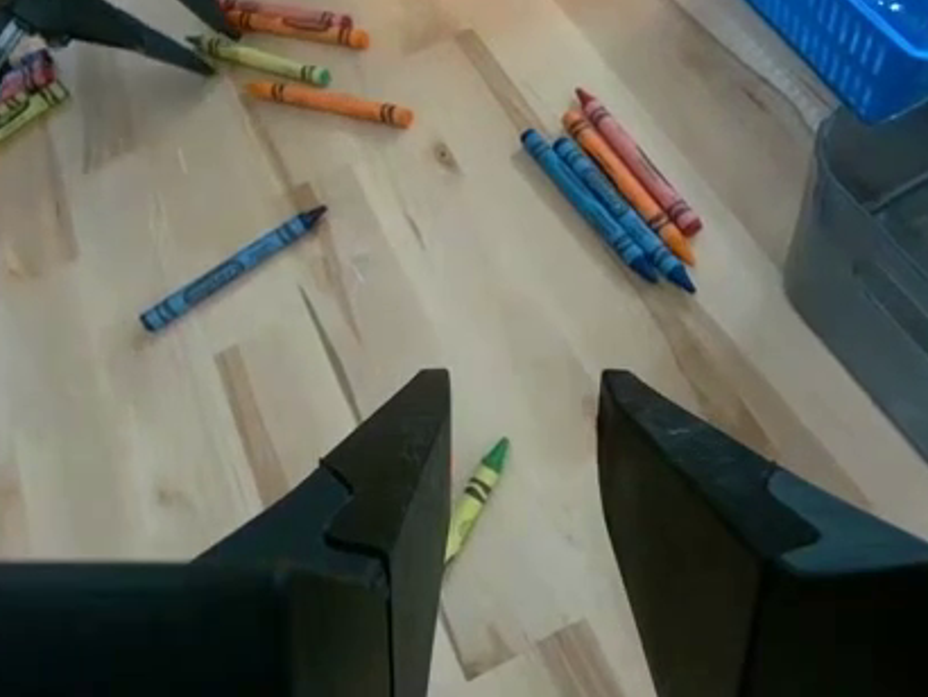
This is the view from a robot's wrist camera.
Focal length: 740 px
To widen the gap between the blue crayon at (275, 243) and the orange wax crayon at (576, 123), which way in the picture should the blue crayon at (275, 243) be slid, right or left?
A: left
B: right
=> A
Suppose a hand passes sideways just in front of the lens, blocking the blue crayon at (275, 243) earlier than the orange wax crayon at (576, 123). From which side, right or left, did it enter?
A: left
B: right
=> A
